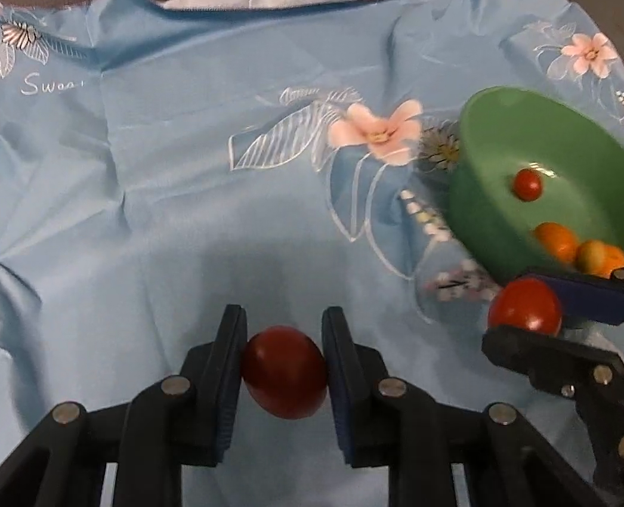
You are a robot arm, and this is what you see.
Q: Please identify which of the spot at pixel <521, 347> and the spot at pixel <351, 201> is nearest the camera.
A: Looking at the spot at pixel <521, 347> and the spot at pixel <351, 201>, what sits nearer the lens is the spot at pixel <521, 347>.
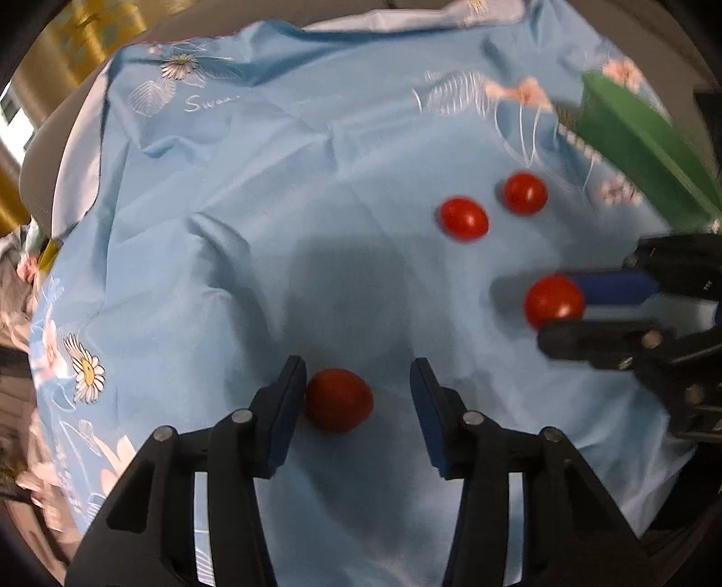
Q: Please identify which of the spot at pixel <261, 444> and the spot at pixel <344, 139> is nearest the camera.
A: Looking at the spot at pixel <261, 444> and the spot at pixel <344, 139>, what sits nearer the lens is the spot at pixel <261, 444>.
